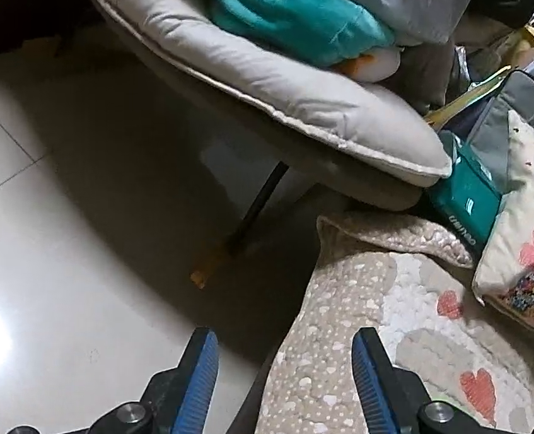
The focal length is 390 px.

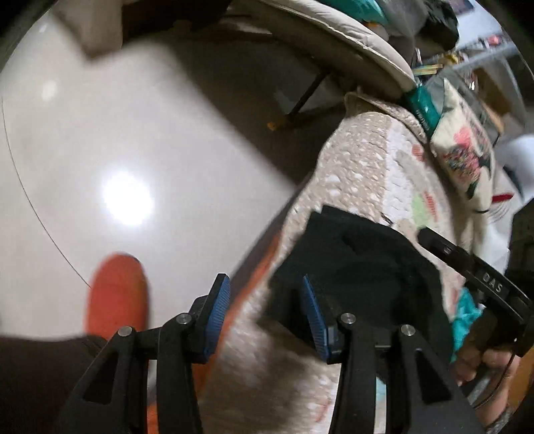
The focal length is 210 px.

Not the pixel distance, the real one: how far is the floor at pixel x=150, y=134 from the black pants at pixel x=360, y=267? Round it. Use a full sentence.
Measured point to point, the floor at pixel x=150, y=134 and the black pants at pixel x=360, y=267 are 53 cm apart.

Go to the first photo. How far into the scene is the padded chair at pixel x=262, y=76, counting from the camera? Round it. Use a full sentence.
The camera is separated from the padded chair at pixel x=262, y=76 by 41 cm.

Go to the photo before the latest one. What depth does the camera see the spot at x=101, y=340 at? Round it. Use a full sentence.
The depth at the spot at x=101, y=340 is 54 cm.

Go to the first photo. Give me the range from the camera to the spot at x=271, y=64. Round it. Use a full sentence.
The z-distance from the camera to the spot at x=271, y=64 is 41 cm.

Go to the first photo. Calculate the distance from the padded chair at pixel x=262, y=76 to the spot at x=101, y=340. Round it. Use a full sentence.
The padded chair at pixel x=262, y=76 and the spot at x=101, y=340 sit about 45 cm from each other.

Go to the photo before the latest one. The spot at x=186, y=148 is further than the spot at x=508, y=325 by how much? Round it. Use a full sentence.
Subtracting the depth of the spot at x=508, y=325 from that of the spot at x=186, y=148 gives 42 cm.

